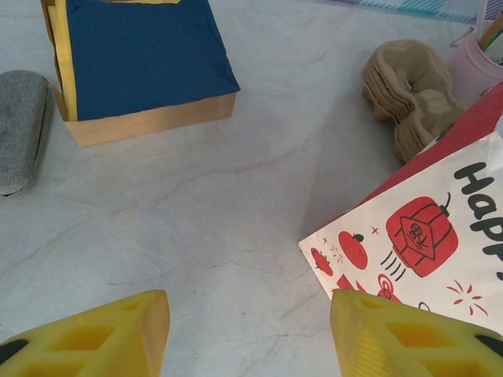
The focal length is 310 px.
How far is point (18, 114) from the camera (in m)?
0.35
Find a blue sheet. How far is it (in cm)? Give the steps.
Position in the image: (145, 56)
Edges: (73, 60), (223, 44)
Size in pixels = sqrt((223 - 73)^2 + (60 - 44)^2) = 151 px
Physical size: about 19.8 cm
Depth = focal length * physical size / size in pixels = 310 * 19.8 / 151 = 40.6 cm
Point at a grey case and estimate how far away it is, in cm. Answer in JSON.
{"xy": [25, 90], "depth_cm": 36.4}
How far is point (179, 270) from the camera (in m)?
0.35
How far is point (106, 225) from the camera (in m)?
0.36
